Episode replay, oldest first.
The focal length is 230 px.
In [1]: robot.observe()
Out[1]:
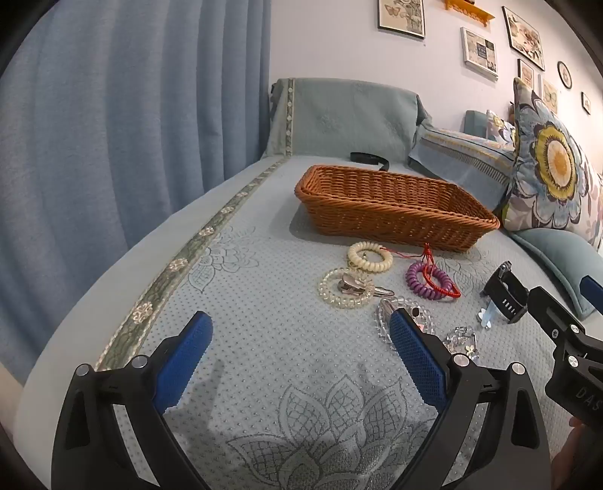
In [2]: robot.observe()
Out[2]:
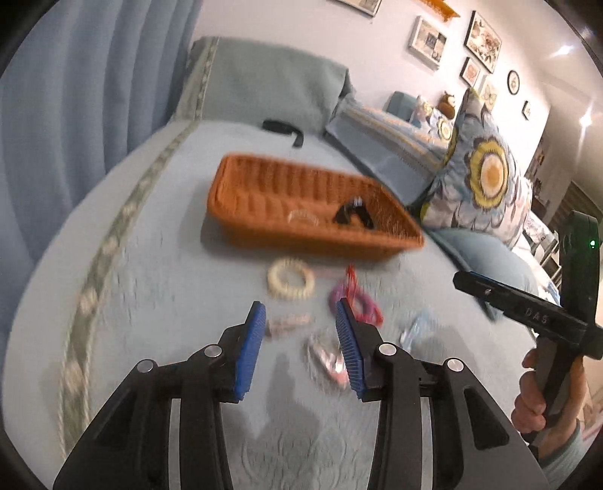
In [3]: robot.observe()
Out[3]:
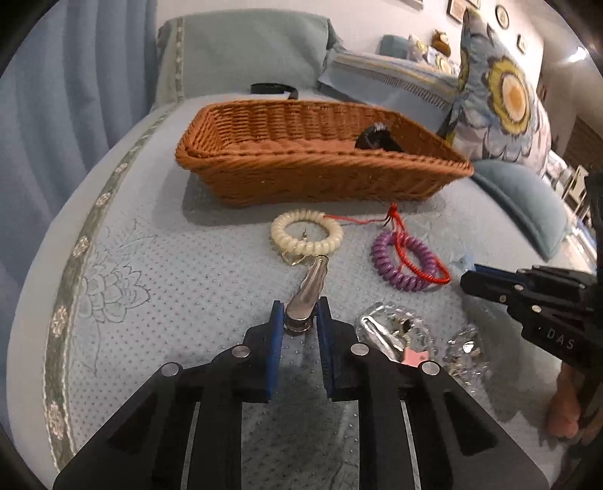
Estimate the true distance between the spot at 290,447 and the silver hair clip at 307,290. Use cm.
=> 9.1
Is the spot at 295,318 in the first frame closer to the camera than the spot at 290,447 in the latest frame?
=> No
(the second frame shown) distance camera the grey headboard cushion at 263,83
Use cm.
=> 87.7
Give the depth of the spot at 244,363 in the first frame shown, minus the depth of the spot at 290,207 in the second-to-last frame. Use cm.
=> -21.1
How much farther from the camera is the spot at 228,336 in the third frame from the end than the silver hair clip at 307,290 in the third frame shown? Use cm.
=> 3.2
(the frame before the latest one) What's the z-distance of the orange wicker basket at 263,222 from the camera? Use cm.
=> 22.7
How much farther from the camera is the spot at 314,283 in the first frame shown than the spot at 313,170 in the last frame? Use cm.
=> 6.3
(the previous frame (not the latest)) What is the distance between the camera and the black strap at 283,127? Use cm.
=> 92.6
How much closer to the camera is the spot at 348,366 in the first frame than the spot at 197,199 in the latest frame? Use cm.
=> 5.7
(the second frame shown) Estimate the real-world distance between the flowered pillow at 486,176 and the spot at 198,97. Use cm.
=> 113.0
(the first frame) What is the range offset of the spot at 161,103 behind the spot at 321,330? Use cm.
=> 25.5
